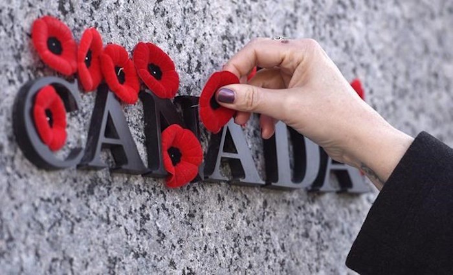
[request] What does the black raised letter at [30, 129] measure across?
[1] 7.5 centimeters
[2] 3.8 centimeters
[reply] [1]
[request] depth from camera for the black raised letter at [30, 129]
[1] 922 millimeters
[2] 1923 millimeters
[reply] [1]
